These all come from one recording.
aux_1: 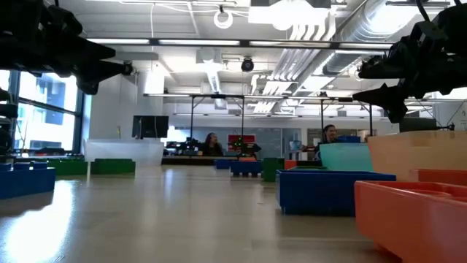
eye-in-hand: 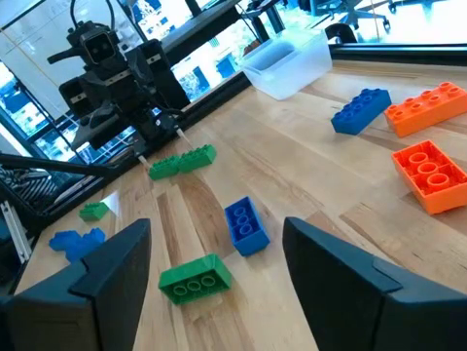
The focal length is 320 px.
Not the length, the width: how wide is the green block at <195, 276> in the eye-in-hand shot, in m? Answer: Approx. 0.037m.
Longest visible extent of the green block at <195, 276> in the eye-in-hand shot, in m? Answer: Approx. 0.069m.
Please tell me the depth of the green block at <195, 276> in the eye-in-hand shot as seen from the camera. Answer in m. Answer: Approx. 0.296m.
